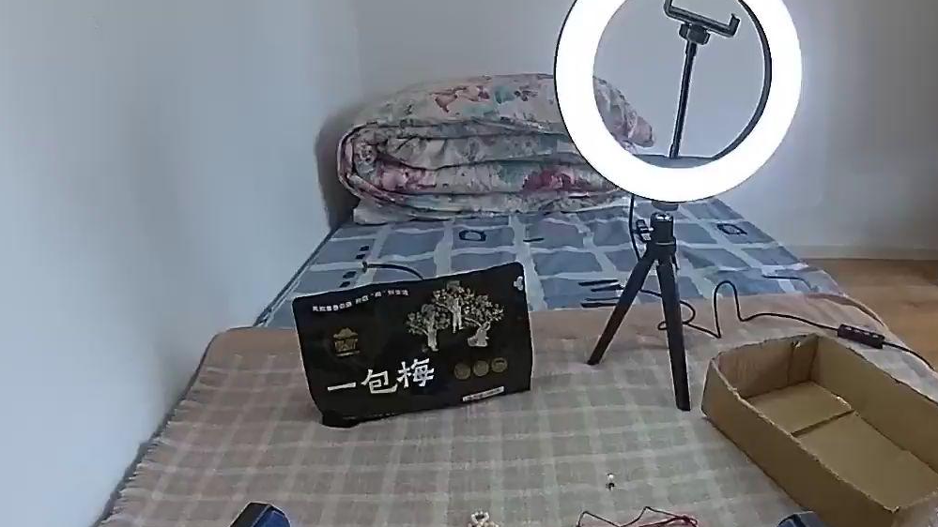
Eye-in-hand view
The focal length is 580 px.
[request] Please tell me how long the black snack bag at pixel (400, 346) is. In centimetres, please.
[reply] 23.4 centimetres
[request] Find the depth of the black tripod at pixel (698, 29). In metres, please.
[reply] 0.451 metres
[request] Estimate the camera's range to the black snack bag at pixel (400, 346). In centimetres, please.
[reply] 57.4 centimetres
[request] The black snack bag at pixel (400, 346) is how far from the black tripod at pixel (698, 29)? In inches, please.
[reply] 16.5 inches
